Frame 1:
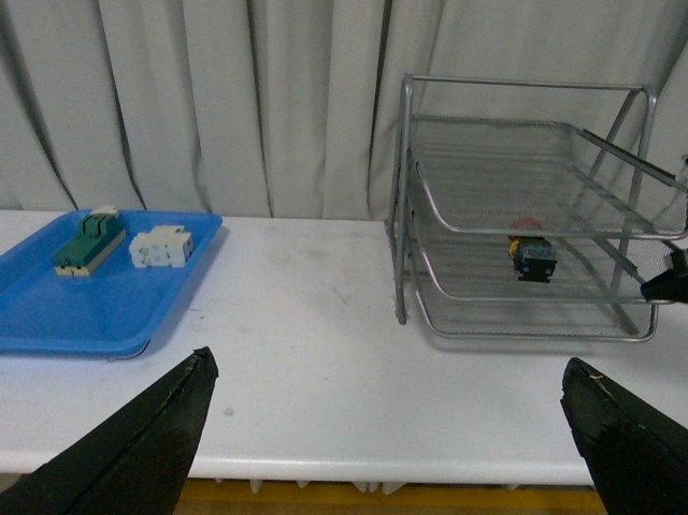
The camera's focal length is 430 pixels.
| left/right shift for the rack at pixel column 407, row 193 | 7 cm right |
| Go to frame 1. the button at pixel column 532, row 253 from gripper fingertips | 44 cm |
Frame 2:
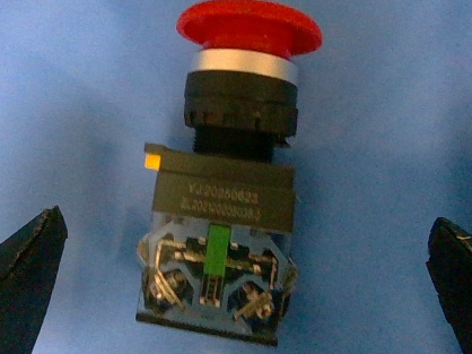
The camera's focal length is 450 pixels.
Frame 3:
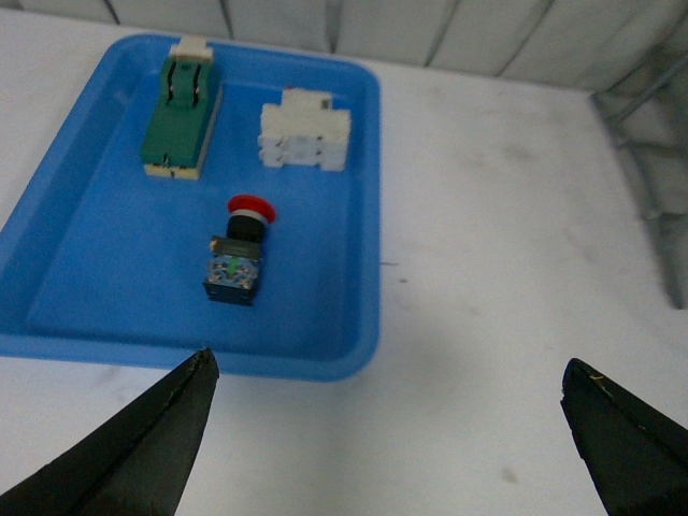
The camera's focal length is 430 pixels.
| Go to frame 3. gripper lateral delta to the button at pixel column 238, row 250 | 8 cm left |
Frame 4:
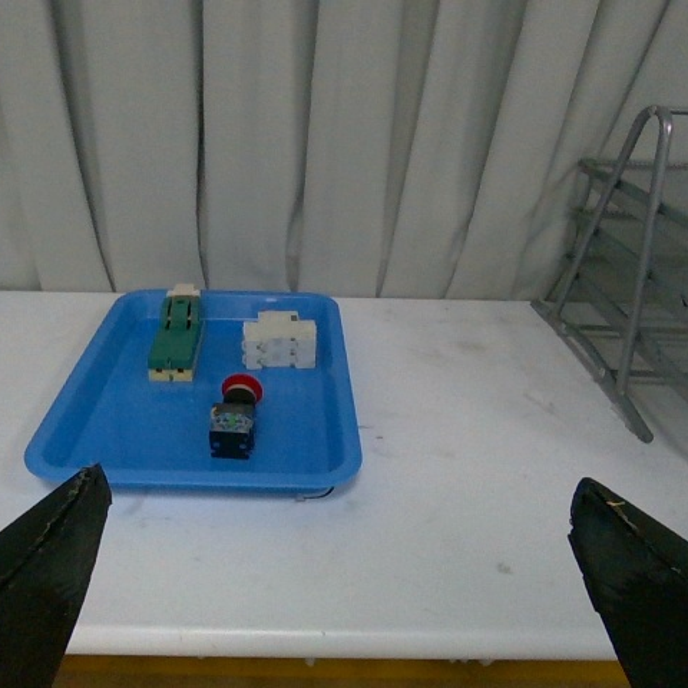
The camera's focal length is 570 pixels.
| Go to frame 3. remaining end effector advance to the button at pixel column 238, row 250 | 19 cm |
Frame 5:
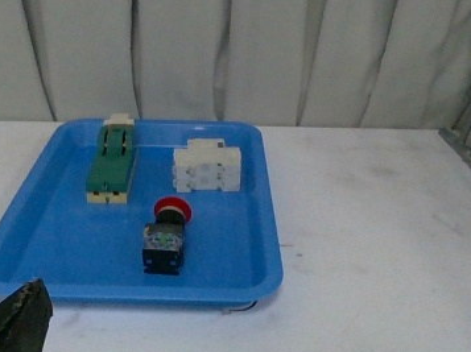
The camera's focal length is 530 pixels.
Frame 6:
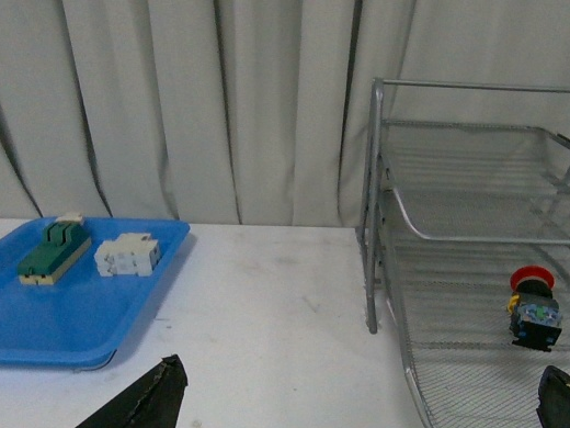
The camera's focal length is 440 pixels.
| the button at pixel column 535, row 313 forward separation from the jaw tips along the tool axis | 22 cm |
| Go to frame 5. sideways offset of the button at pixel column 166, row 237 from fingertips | 4 cm left |
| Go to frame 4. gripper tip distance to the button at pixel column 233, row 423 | 37 cm |
